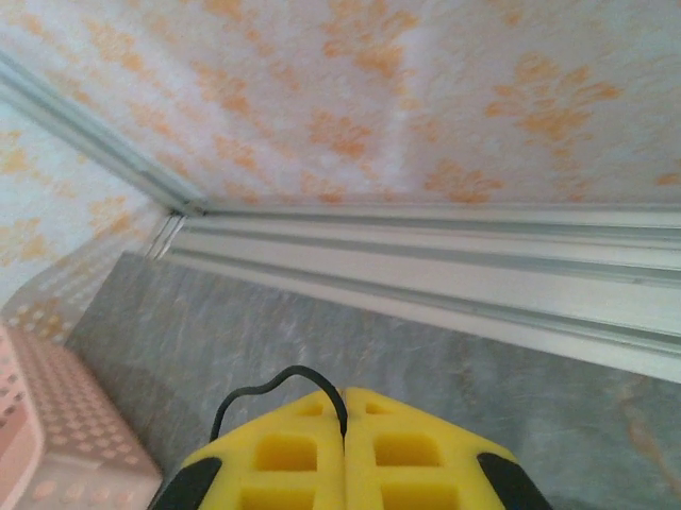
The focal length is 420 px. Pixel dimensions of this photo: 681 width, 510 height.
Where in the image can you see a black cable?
(287, 371)

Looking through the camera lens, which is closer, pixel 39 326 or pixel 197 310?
pixel 197 310

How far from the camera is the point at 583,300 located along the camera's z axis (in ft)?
0.603

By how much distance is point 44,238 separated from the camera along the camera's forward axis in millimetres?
470

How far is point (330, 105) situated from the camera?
266mm

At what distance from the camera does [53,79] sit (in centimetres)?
40.8

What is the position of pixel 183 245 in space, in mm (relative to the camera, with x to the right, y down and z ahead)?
(-184, -6, 474)

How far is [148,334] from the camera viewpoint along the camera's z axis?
0.379m

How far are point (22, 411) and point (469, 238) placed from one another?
48.0 cm

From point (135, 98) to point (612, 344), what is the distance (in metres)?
0.403

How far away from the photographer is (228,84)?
292mm

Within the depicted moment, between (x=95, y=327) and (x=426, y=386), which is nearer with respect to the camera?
(x=426, y=386)

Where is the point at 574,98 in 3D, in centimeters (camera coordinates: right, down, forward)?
(10.3, -6.9, 18.5)

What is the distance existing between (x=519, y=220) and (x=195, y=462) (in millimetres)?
225

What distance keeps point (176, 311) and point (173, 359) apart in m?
0.052

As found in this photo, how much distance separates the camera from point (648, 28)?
0.483 ft

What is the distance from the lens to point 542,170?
23.7cm

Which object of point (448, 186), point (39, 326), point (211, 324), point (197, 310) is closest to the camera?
point (448, 186)
